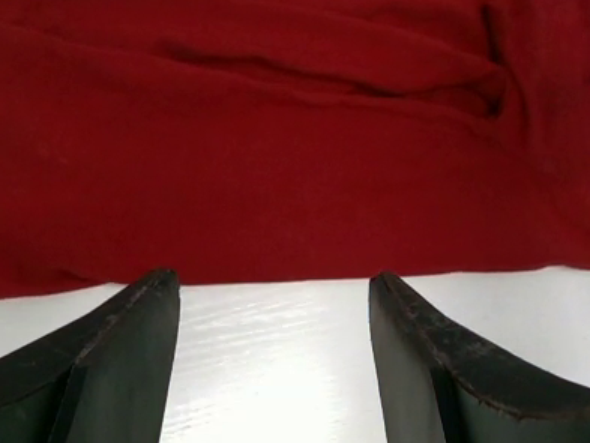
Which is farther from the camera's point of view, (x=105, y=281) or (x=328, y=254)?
(x=328, y=254)

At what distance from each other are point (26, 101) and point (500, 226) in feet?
1.058

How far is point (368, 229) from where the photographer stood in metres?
0.372

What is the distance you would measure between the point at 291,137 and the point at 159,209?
0.091m

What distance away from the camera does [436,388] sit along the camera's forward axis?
0.266ft

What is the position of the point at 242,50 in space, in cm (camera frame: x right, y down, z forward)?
(-2.8, -9.3, 31.7)

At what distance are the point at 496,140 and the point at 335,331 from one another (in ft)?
0.627

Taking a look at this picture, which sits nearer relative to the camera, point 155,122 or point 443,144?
point 155,122

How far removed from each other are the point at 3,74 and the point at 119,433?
0.212 metres

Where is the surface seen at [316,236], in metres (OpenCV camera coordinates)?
(0.013, 0.009, 0.352)

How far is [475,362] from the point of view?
0.085m

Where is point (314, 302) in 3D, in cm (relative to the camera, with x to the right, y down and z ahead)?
(1.2, 4.8, 34.9)

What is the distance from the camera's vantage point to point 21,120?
0.862 ft

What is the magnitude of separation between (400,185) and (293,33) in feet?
0.394

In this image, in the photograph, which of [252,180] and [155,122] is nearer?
[155,122]

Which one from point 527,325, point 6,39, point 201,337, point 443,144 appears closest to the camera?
point 6,39

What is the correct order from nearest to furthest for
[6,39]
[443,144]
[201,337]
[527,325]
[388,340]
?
[388,340] → [6,39] → [201,337] → [443,144] → [527,325]

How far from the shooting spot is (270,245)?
337 mm

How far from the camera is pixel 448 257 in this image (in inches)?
15.86

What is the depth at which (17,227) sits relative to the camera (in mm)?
268

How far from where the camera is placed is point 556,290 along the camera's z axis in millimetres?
461

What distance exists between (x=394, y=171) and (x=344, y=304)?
93 millimetres

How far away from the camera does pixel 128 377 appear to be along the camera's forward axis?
107mm
